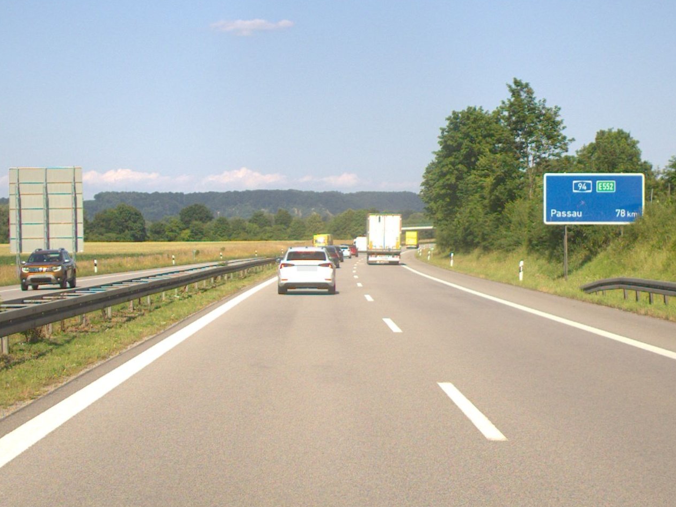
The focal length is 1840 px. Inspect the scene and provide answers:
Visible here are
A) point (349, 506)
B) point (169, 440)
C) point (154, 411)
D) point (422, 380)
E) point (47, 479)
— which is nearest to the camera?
point (349, 506)

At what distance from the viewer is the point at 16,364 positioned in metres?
21.5

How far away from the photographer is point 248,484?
1154cm

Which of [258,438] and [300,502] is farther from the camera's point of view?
[258,438]

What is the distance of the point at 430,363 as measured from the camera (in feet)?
75.8

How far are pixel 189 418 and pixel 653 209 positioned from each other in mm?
59868

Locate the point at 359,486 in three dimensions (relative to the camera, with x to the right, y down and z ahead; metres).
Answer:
(0.13, 1.45, 11.47)

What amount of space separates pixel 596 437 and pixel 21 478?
4.87 m

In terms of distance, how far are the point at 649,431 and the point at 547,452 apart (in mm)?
1895

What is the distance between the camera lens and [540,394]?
60.3 feet

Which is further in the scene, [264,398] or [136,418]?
[264,398]

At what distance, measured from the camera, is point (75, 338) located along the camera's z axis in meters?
26.9

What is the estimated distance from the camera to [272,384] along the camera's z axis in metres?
19.5

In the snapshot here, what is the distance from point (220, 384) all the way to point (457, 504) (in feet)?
29.5

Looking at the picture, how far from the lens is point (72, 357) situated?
73.6ft

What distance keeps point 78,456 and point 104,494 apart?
1.93 metres

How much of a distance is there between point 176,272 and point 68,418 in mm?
32324

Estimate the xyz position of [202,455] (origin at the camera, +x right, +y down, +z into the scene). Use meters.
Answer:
(-0.97, 1.43, 13.09)

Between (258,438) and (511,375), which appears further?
(511,375)

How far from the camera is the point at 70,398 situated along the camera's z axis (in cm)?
1760

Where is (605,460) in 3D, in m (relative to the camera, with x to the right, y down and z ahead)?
(1.89, 1.45, 12.99)

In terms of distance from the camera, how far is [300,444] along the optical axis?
1374 centimetres

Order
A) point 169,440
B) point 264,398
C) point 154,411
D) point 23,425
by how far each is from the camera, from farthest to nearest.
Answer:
point 264,398
point 154,411
point 23,425
point 169,440
